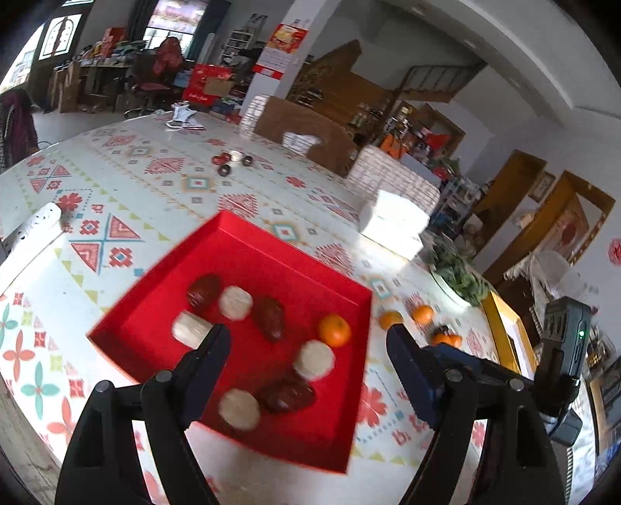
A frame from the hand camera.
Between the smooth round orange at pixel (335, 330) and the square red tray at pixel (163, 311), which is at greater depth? The smooth round orange
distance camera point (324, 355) 213 mm
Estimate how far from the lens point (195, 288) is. 211 mm
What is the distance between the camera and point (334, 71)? 3127 mm
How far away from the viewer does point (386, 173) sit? 897 mm
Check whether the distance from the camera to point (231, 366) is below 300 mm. Yes
